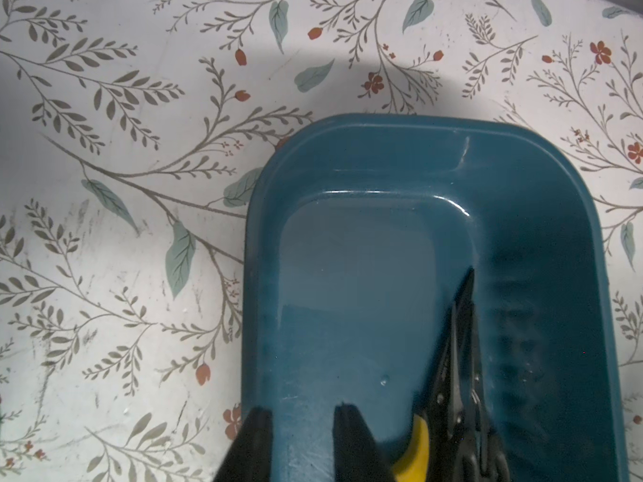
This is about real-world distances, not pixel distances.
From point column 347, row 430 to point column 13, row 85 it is 0.24 m.
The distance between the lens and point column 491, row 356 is 0.21 m.
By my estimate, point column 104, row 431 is 0.16 m from the camera.
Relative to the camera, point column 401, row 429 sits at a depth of 0.19 m.
